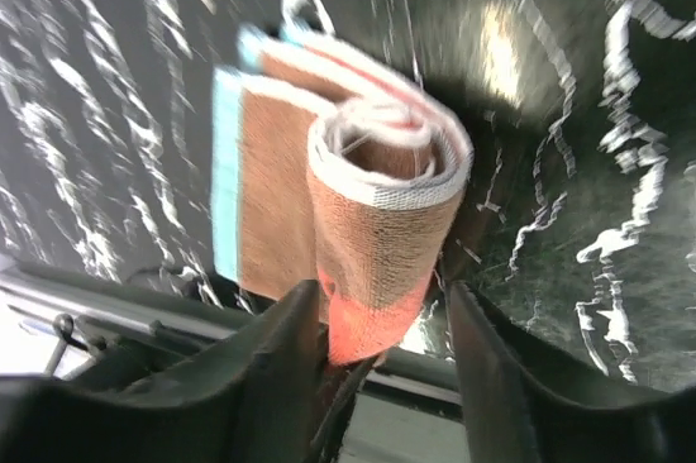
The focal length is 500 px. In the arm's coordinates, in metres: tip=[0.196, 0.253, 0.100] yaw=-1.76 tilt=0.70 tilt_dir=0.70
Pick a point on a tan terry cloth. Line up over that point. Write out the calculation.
Tan terry cloth: pixel (329, 211)
Going straight down, the gripper lands at: (448, 239)
Gap right in the image ≈ -0.036 m
Gap up in the image ≈ 0.011 m
Image right, in the arm's axes = (cos(yaw), sin(yaw)) = (cos(-1.76), sin(-1.76)) = (-0.188, -0.982)
Image up, in the arm's axes = (-sin(yaw), cos(yaw)) = (0.982, -0.188)
Move = gap right × image right + gap up × image up = -0.036 × (-0.188, -0.982) + 0.011 × (0.982, -0.188) = (0.018, 0.033) m
Goal = tip + move = (0.196, 0.253) + (0.018, 0.033) = (0.214, 0.286) m
Distance to move = √(0.018² + 0.033²) = 0.038 m
Lined up to begin with (within 0.02 m)? 0.038 ≥ 0.02, so no
